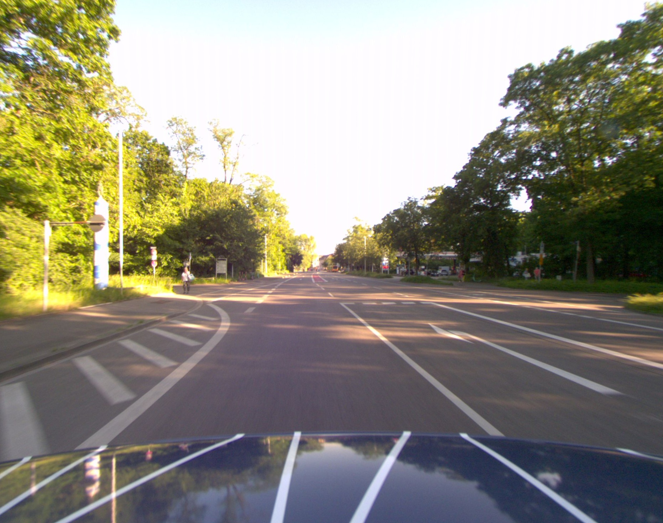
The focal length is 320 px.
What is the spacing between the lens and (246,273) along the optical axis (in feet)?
148

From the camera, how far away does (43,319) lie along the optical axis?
29.4ft

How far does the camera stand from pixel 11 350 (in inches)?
232

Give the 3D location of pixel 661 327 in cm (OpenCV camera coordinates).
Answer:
(962, 197, 1062)

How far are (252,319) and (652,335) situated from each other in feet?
35.2

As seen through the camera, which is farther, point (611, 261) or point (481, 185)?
point (611, 261)

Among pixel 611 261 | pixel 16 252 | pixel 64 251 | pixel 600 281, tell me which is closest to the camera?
pixel 16 252

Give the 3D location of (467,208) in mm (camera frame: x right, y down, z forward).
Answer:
(14271, -5620, 36826)

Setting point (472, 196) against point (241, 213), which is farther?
point (472, 196)

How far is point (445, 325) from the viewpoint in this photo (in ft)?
31.8

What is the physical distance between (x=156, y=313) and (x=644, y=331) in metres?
14.9

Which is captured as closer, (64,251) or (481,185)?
(64,251)

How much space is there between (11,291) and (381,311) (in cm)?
1360

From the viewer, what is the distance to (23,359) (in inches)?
211

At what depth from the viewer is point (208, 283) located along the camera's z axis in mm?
30966

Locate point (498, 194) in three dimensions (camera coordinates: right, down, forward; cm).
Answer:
(1872, -763, 3951)

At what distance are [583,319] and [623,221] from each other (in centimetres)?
2590

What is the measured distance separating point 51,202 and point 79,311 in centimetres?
800

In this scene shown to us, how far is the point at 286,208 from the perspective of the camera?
72.9 metres

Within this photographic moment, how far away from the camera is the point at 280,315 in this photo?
11.3 metres

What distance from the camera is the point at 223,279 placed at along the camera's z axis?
32.9 m

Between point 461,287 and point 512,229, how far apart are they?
12.0m

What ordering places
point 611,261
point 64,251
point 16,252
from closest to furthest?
point 16,252 < point 64,251 < point 611,261
